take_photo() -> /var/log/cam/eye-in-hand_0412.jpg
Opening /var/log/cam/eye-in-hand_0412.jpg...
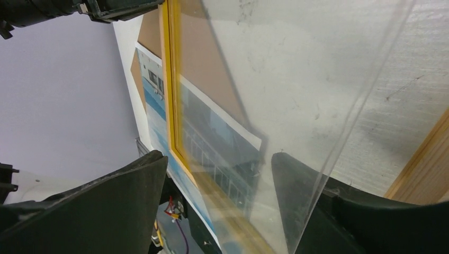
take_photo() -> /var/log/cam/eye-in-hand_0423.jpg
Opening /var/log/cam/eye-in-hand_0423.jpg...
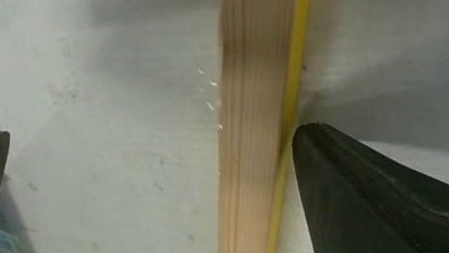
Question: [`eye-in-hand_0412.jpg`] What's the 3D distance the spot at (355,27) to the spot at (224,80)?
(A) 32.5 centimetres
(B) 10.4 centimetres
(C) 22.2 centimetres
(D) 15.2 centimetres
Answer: (D)

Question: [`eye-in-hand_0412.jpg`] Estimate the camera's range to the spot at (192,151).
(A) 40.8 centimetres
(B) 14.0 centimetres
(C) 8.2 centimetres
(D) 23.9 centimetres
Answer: (A)

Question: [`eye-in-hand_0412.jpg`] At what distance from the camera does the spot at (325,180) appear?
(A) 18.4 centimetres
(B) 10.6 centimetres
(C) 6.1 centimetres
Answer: (A)

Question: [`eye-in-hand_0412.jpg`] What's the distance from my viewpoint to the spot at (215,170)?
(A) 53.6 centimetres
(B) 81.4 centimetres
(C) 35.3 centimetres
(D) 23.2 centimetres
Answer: (C)

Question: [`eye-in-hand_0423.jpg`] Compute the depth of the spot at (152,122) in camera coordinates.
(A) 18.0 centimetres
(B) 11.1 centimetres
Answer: (A)

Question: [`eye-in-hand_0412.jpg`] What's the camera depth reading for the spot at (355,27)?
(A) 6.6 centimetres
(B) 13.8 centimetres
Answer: (B)

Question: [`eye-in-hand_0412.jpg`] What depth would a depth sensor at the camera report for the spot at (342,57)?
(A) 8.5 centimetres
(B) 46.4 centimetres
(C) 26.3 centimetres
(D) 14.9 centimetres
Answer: (D)

